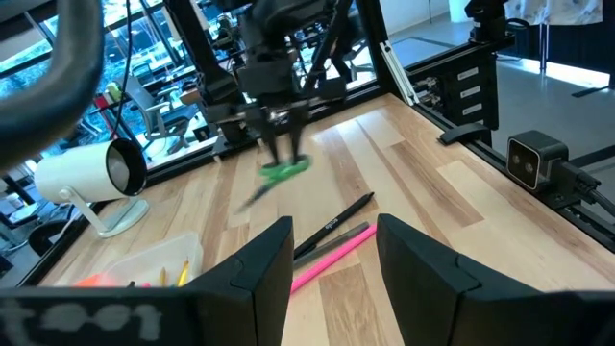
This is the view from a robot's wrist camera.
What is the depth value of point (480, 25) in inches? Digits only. 24.0
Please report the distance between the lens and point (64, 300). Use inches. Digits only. 1.4
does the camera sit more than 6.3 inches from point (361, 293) Yes
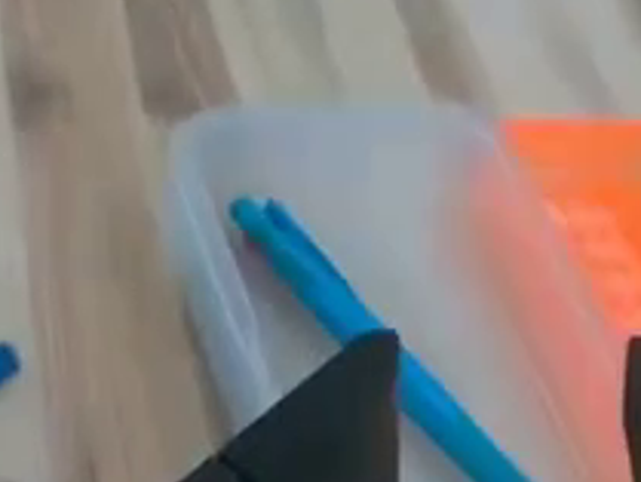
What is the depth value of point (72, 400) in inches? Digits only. 10.6
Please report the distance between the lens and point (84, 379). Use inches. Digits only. 10.8
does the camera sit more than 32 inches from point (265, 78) No
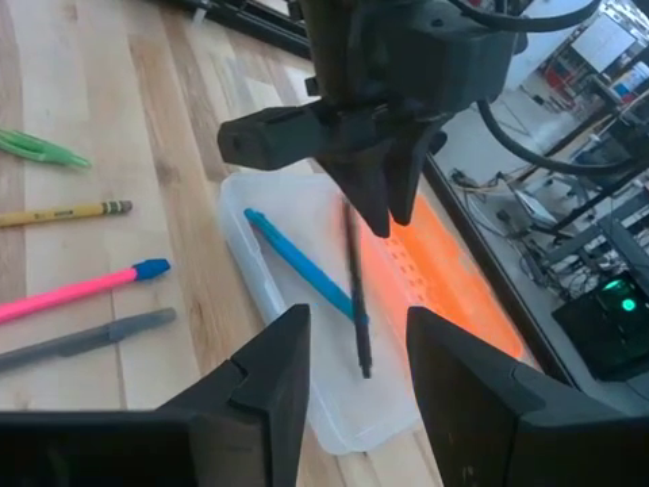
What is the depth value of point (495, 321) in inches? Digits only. 17.9
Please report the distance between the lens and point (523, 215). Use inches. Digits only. 130.2
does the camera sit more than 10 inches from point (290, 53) Yes
